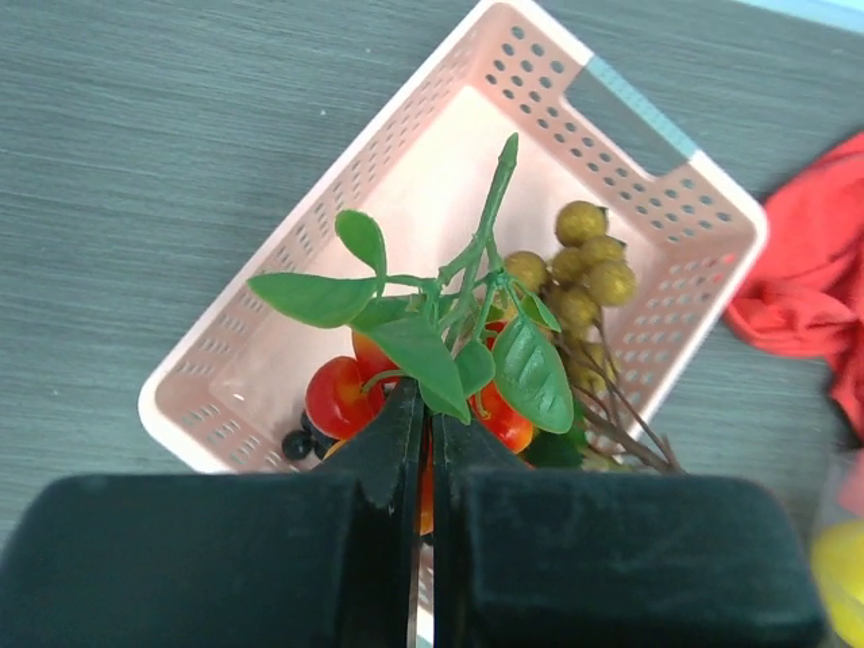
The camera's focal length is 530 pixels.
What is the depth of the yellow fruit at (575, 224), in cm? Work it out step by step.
Real size ≈ 2.6 cm
Opposite edges: (556, 224), (606, 224)
Size in pixels = 606 − 556 = 50 px
Distance = focal length × real size ÷ size in pixels = 530 × 2.6 ÷ 50 = 27.6 cm
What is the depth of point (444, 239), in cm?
35.1
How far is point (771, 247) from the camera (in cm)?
38.1
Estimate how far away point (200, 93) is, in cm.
33.4
